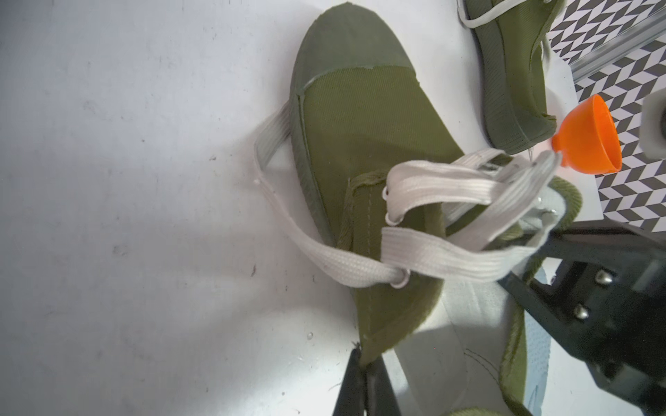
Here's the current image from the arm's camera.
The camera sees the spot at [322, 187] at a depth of 133 millimeters.
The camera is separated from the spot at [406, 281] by 94 millimeters.
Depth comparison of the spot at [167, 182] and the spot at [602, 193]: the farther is the spot at [602, 193].
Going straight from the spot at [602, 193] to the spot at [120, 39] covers 845 millimeters.
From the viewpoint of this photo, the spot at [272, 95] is 148 millimeters away.
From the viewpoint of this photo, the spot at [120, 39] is 115 millimeters away.
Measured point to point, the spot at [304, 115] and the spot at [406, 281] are 101 millimeters apart.
